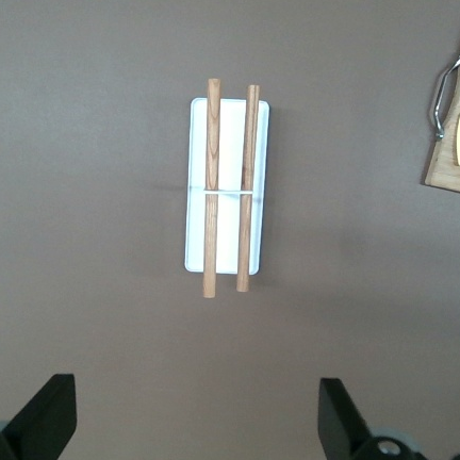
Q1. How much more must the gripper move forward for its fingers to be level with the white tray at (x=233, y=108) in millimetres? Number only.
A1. 389

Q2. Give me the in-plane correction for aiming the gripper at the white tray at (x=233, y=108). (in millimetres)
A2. right 22 / up 206

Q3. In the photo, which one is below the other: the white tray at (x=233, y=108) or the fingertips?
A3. the fingertips

